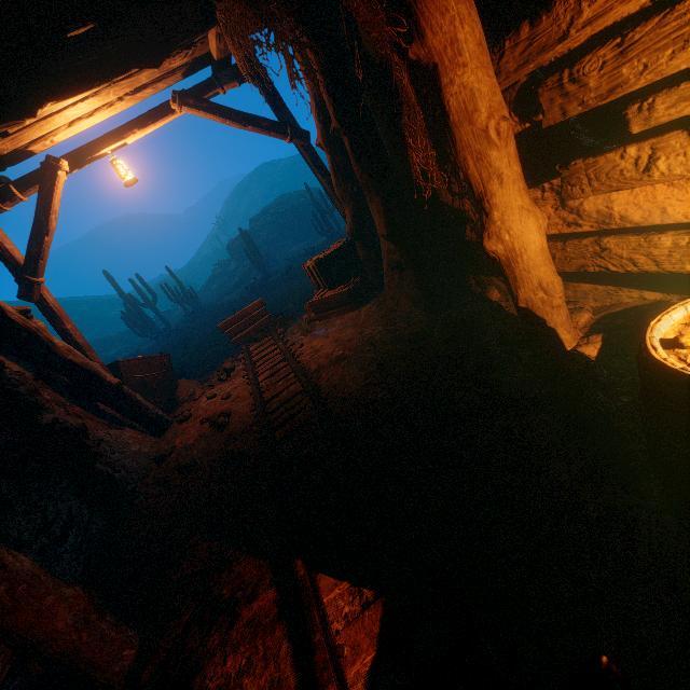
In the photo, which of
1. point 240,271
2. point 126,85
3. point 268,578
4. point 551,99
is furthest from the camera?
point 240,271

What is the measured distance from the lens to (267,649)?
204 centimetres

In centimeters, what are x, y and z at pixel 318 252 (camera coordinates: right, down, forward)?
(-162, -567, 2122)

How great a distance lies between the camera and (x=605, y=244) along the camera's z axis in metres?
2.24

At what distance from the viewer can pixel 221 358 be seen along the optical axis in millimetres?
10688

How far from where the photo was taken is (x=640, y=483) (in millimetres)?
1821

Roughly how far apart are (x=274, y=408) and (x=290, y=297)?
917cm

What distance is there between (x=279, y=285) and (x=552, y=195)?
15813 millimetres

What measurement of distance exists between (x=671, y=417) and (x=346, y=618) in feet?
6.40

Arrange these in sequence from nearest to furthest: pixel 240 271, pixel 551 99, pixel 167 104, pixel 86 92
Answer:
pixel 551 99
pixel 86 92
pixel 167 104
pixel 240 271

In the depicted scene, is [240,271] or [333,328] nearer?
[333,328]

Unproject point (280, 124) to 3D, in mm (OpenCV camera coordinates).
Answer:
(-1074, -3692, 5777)

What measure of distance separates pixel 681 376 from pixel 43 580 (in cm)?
351

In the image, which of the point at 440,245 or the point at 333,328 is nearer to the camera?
the point at 440,245

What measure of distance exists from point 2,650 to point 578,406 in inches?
150

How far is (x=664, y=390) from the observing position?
3.95 feet

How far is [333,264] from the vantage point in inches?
256

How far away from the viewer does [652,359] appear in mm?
1241

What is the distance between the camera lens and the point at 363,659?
1.80 meters

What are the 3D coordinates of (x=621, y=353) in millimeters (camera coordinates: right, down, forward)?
(2134, 62, 2662)

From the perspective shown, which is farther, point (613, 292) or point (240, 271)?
point (240, 271)

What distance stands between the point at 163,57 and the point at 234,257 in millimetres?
33777

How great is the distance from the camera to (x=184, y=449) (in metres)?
4.86
